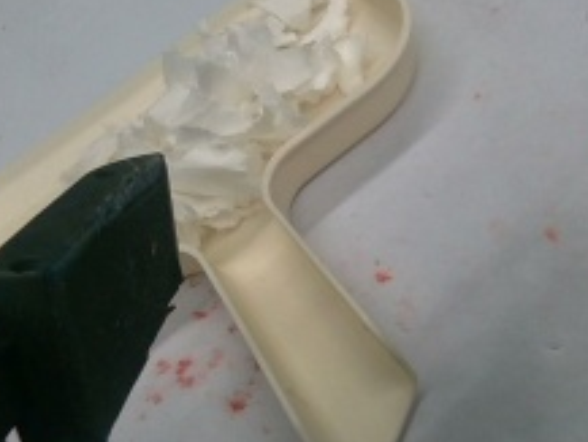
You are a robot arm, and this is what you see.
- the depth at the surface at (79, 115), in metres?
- 0.248 m
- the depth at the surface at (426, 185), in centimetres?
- 16.8 cm
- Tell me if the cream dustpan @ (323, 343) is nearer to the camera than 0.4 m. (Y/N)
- Y
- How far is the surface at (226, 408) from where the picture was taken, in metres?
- 0.158 m
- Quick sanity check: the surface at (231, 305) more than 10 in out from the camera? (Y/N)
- N
